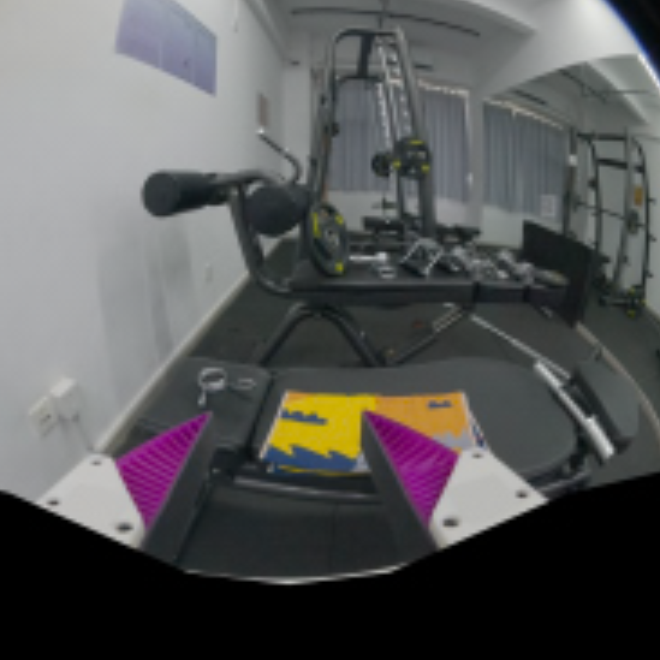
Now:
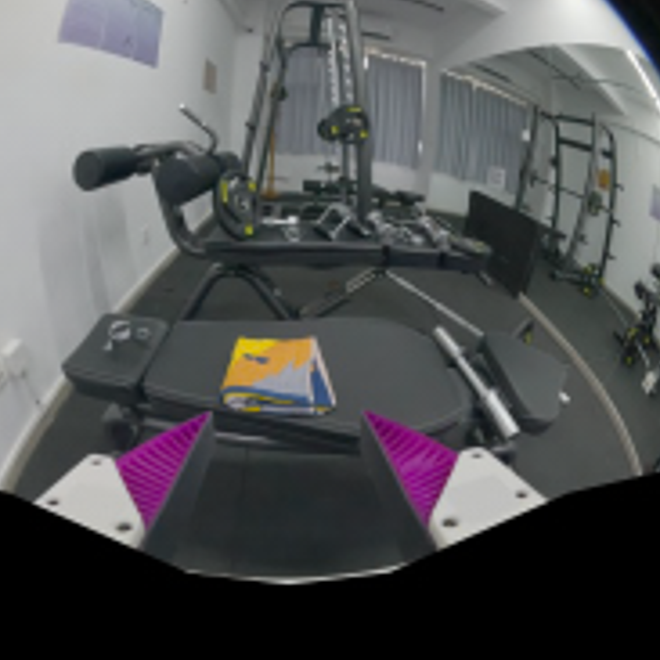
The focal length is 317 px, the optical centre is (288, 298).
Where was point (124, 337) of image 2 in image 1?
[217, 387]
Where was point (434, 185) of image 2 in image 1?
[486, 218]
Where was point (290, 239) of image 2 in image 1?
[383, 277]
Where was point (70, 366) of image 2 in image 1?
[148, 420]
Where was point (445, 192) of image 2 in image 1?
[497, 225]
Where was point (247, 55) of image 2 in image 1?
[294, 89]
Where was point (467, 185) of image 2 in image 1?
[517, 216]
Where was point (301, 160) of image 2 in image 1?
[355, 197]
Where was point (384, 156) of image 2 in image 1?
[435, 191]
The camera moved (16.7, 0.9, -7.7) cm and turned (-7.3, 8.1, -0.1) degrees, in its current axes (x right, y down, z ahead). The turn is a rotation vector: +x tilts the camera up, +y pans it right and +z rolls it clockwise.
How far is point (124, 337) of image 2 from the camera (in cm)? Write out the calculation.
Same point in image 1: (217, 387)
Lens distortion: too large to triangulate
Depth by eye: about 69.6 cm
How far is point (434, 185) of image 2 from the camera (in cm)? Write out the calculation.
Same point in image 1: (486, 218)
Lens distortion: too large to triangulate
Depth by eye: about 479.1 cm
